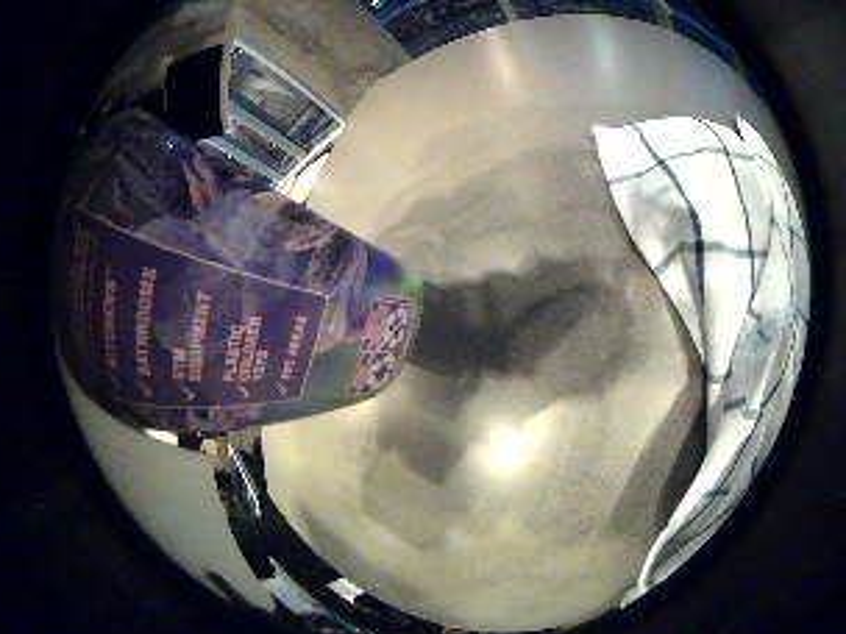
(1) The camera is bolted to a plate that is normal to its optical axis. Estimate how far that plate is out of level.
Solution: approx. 34°
